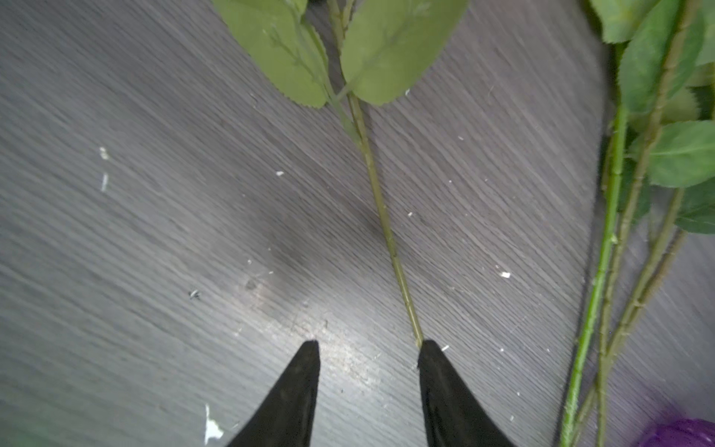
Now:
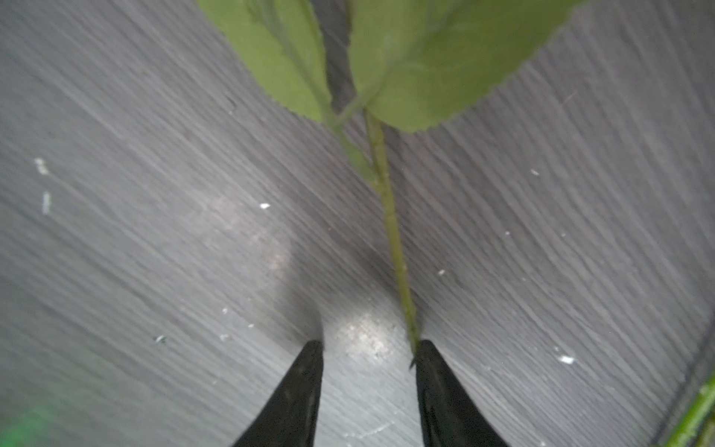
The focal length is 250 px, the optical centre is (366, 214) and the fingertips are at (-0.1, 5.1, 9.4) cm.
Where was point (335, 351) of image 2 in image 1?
[338, 288]
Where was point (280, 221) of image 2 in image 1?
[291, 184]
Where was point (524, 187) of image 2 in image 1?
[456, 148]
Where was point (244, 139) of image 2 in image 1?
[264, 124]
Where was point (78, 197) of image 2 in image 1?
[132, 176]
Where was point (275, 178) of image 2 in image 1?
[286, 152]
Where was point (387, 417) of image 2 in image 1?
[382, 342]
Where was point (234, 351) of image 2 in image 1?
[256, 296]
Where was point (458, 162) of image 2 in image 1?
[411, 134]
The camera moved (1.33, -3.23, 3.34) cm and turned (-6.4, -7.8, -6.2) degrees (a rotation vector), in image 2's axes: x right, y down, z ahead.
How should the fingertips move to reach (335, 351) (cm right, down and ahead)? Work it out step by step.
In image 1: (338, 288)
Lens distortion: small
With the camera's turn undone = (338, 288) rotated by (6.4, 7.8, 6.2) degrees = (366, 257)
Parallax in y = 257 − 351 = -94 px
Pixels from centre = 257 − 214 = 43 px
Depth = (focal length × move down − pixels from centre × move ahead) / parallax = (250 × (-3.23) − 43 × 3.34) / (-94) = (-807.5 − 143.62) / (-94) = -951.12 / (-94) = 10.1 cm
Right of the camera ≈ -1.3 cm
Down from the camera ≈ 5.2 cm
From the fingertips = (right, down, depth) − fingertips = (-1.3, 5.2, 10.1) − (-0.1, 5.1, 9.4) = (-1.2, 0.1, 0.7) cm
Between the fingers? maybe
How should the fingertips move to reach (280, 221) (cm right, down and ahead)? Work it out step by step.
In image 1: (291, 184)
Lens distortion: small
With the camera's turn undone = (291, 184) rotated by (6.4, 7.8, 6.2) degrees = (331, 150)
Parallax in y = 150 − 221 = -71 px
Pixels from centre = 150 − 214 = -64 px
Depth = (focal length × move down − pixels from centre × move ahead) / parallax = (250 × (-3.23) − (-64) × 3.34) / (-71) = (-807.5 − (-213.76)) / (-71) = -593.74 / (-71) = 8.4 cm
Right of the camera = (x − centre x) × depth / focal length = (280 − 366) × 8.4 / 250 = -2.9 cm
Down from the camera = (y − centre y) × depth / focal length = (221 − 214) × 8.4 / 250 = 0.2 cm
From the fingertips = (right, down, depth) − fingertips = (-2.9, 0.2, 8.4) − (-0.1, 5.1, 9.4) = (-2.8, -4.9, -1.0) cm
Between the fingers? no
